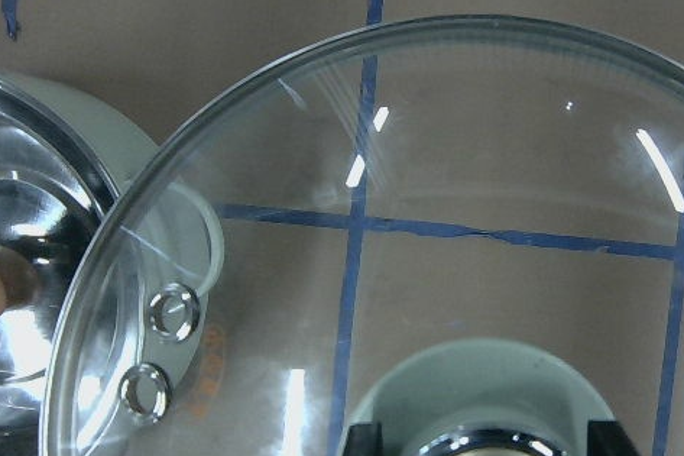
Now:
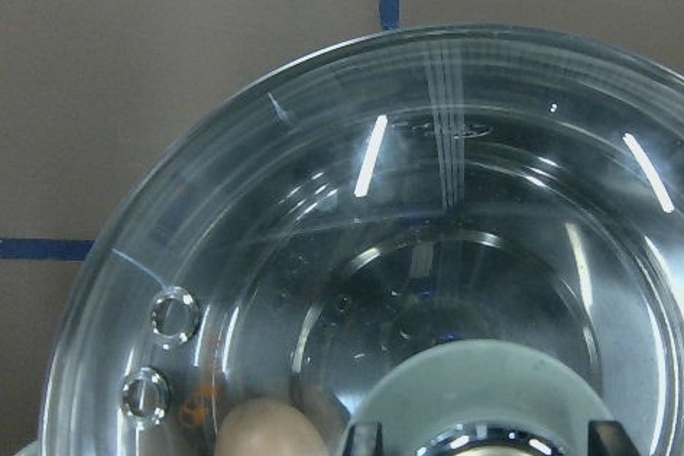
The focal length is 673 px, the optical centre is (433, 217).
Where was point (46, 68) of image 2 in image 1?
out of view
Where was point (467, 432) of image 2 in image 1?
moved
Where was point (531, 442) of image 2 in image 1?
moved
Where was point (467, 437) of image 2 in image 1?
moved
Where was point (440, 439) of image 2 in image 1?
moved
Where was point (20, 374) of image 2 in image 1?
out of view
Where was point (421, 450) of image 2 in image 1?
moved
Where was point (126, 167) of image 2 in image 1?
out of view
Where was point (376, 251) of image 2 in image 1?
out of view
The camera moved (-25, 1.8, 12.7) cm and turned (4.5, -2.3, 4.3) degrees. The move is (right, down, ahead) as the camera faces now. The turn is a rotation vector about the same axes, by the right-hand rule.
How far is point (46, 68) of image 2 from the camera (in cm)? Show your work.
Match in image 1: out of view, so can't triangulate
Depth by eye ≈ 33.2 cm
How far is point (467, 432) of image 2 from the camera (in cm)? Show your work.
Match in image 1: it moved, so can't triangulate
Depth by eye ≈ 14.9 cm
